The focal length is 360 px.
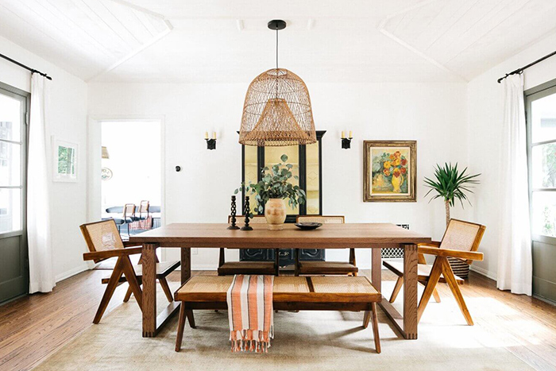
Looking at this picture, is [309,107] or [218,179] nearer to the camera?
[309,107]

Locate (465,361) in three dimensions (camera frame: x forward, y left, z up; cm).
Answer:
(232, -119, -112)

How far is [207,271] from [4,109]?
9.72ft

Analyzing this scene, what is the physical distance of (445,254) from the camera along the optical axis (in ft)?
9.21

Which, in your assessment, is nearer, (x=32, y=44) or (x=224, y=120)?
(x=32, y=44)

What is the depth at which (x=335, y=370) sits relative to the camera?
2194mm

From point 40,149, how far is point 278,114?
8.87ft

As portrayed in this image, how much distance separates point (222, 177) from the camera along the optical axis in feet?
16.9

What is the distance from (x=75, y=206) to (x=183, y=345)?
3.17 m

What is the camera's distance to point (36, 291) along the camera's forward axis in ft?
12.8

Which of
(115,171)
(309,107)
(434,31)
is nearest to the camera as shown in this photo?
(309,107)

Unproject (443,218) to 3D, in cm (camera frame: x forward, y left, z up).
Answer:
(514, -234, -46)

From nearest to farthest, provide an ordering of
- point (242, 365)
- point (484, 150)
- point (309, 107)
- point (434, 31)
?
point (242, 365)
point (309, 107)
point (434, 31)
point (484, 150)

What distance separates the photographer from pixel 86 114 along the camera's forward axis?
5108 millimetres

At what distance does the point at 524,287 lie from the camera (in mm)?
3789

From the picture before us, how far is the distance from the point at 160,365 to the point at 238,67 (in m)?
3.57

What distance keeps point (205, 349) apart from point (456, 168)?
13.3 feet

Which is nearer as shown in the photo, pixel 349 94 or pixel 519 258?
pixel 519 258

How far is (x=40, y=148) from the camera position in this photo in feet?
12.8

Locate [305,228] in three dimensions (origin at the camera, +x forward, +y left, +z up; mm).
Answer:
(3170, -240, -373)

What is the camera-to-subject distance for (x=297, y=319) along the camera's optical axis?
10.1 ft

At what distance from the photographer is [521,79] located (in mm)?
3870

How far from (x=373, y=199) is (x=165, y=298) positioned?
9.86 feet
